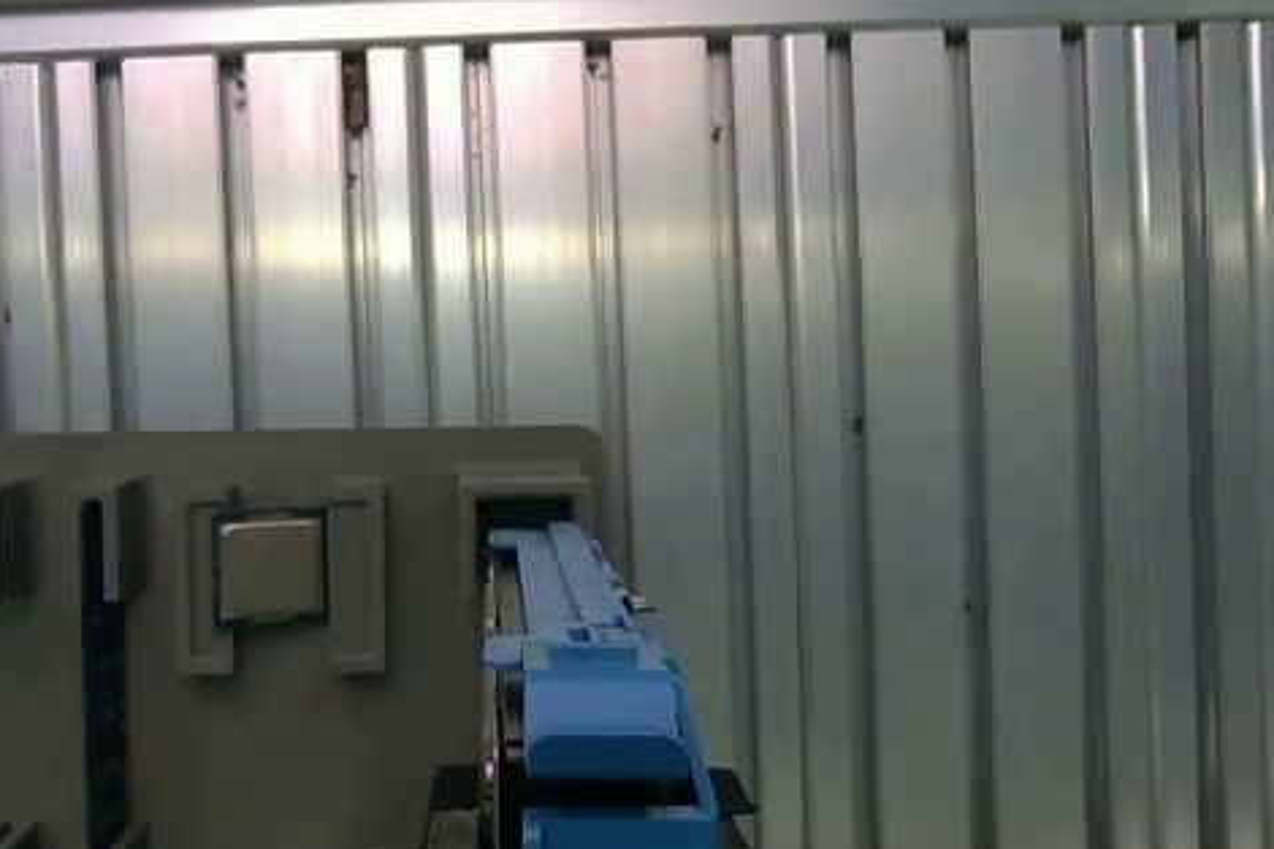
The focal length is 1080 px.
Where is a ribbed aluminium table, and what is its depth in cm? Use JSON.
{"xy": [1004, 416], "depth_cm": 35.9}
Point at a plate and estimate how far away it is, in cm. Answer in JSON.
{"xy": [272, 782], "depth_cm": 34.6}
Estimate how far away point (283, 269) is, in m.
0.352
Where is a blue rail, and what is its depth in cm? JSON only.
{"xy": [597, 782], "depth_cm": 12.0}
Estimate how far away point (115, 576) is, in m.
0.322
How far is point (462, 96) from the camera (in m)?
0.353
